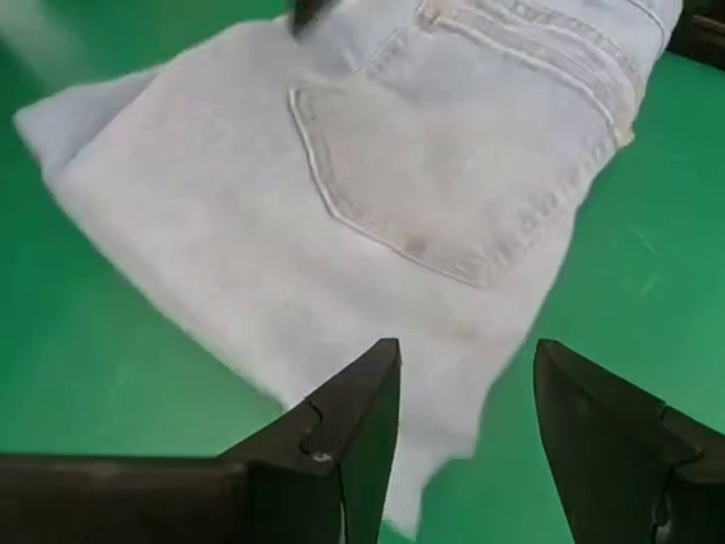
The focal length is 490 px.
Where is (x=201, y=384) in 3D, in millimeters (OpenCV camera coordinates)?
(-79, 56, 250)

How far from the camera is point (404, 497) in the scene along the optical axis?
8.71 inches

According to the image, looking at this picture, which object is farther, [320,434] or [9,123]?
[9,123]

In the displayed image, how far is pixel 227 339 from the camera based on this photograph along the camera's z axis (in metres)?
0.23

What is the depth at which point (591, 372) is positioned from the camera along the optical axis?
82 mm

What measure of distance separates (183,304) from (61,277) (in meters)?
0.09

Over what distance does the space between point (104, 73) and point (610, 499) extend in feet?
1.23

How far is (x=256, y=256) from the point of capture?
0.24 metres

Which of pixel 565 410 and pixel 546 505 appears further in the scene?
pixel 546 505

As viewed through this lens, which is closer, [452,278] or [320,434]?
[320,434]

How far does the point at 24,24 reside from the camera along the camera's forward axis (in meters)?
0.36

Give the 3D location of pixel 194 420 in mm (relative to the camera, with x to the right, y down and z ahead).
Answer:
(-81, 72, 243)

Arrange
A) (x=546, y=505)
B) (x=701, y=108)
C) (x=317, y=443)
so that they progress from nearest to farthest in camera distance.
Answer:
(x=317, y=443) < (x=546, y=505) < (x=701, y=108)

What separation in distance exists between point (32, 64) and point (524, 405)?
0.38 meters

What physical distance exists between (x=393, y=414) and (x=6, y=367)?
24.6cm

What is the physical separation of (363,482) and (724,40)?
1.352 ft

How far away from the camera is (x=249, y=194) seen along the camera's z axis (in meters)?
0.26

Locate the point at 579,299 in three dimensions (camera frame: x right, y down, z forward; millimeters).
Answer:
(120, 16, 261)

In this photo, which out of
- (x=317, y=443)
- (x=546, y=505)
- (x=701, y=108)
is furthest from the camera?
(x=701, y=108)

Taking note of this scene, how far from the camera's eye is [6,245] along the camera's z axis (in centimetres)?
28.5

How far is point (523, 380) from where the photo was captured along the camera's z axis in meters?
0.24

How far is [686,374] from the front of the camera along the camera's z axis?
9.55 inches

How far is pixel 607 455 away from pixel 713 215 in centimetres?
28.7
